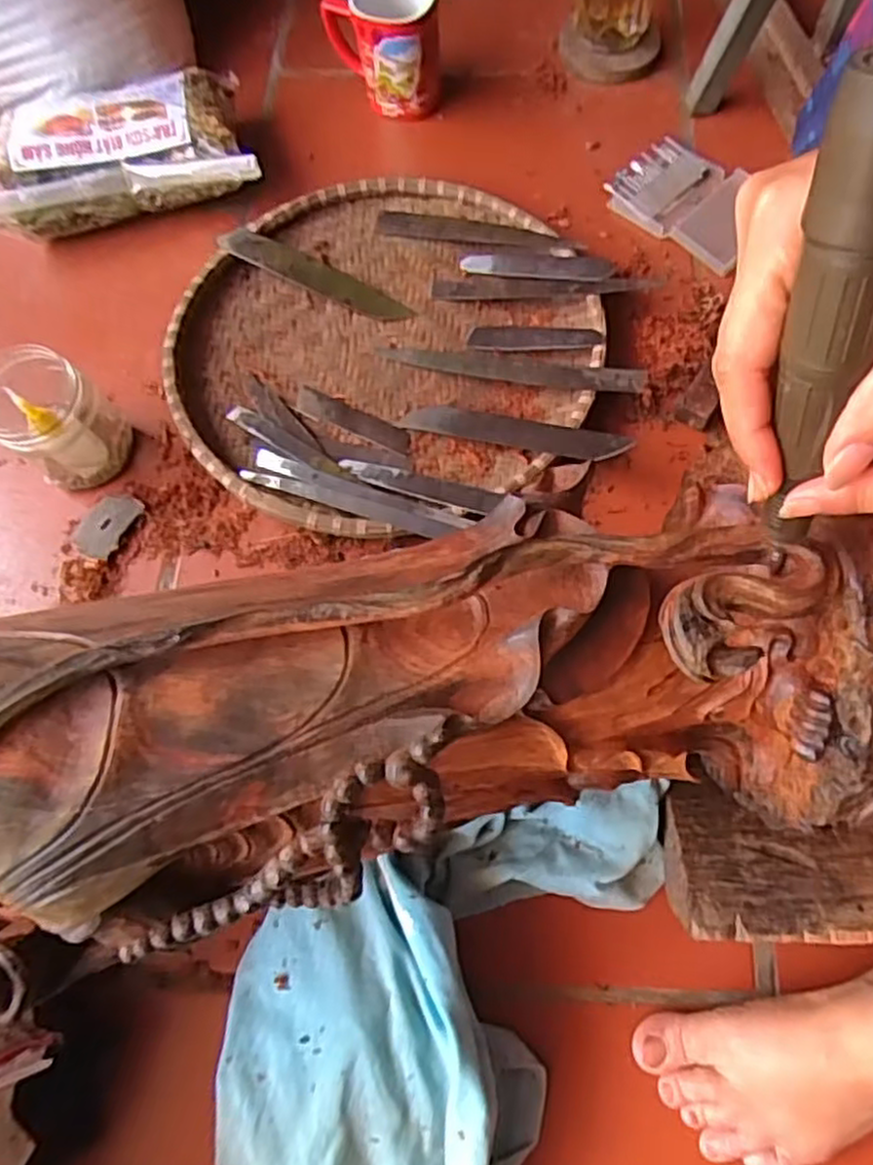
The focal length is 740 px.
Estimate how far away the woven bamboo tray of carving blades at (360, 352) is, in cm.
59.3
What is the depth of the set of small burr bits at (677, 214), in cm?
65.9
